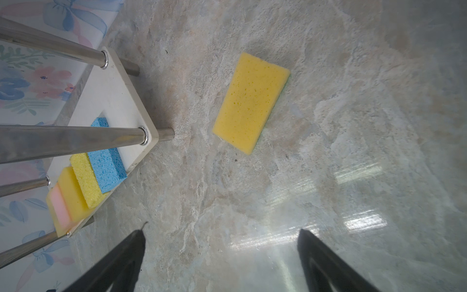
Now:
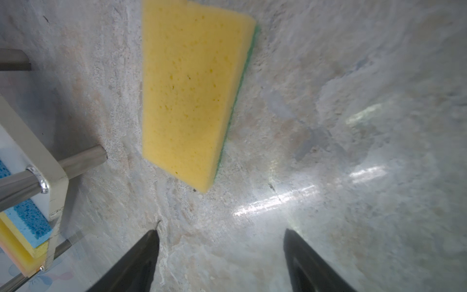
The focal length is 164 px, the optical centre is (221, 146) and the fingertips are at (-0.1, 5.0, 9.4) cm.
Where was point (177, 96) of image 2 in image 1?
[246, 99]
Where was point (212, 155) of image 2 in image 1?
[258, 130]
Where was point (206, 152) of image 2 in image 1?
[255, 129]
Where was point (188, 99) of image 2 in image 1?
[252, 100]
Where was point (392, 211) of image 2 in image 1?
[349, 169]
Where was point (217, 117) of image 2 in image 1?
[266, 110]
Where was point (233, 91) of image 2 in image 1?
[275, 100]
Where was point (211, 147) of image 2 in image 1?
[259, 126]
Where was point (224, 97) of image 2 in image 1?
[271, 101]
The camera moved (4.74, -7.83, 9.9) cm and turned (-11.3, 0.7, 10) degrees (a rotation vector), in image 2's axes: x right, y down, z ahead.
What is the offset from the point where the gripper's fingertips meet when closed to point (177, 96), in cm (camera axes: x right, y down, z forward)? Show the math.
Same point in image 1: (246, 99)
Lens distortion: small
With the camera's turn undone = (246, 99) rotated by (11.3, -0.7, -10) degrees = (234, 58)
Shift in x = 234 − 177 = 57 px
Pixels from centre = 234 − 221 = 13 px
Depth = (focal length × move right − pixels from centre × move ahead) ÷ shift = (164 × 4.74 − 13 × 9.9) ÷ 57 = (777.36 − 128.7) ÷ 57 = 648.66 ÷ 57 = 11.4 cm
Right of the camera ≈ -3.1 cm
Down from the camera ≈ -3.2 cm
Offset = (right, down, depth) − fingertips = (-3.1, -3.2, 11.4) − (-0.1, 5.0, 9.4) = (-3.0, -8.2, 2.0) cm
Between the fingers? no
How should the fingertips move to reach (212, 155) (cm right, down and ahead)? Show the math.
Same point in image 1: (258, 130)
Lens distortion: small
With the camera's turn undone = (258, 130) rotated by (11.3, -0.7, -10) degrees = (251, 90)
Shift in y = 90 − 155 = -65 px
Pixels from centre = 90 − 146 = -56 px
Depth = (focal length × move down − pixels from centre × move ahead) ÷ shift = (164 × (-7.83) − (-56) × 9.9) ÷ (-65) = (-1284.12 − (-554.4)) ÷ (-65) = -729.72 ÷ (-65) = 11.2 cm
Right of the camera = (x − centre x) × depth ÷ focal length = (212 − 221) × 11.2 ÷ 164 = -0.6 cm
Down from the camera = (y − centre y) × depth ÷ focal length = (155 − 146) × 11.2 ÷ 164 = 0.6 cm
Offset = (right, down, depth) − fingertips = (-0.6, 0.6, 11.2) − (-0.1, 5.0, 9.4) = (-0.5, -4.4, 1.8) cm
Between the fingers? no
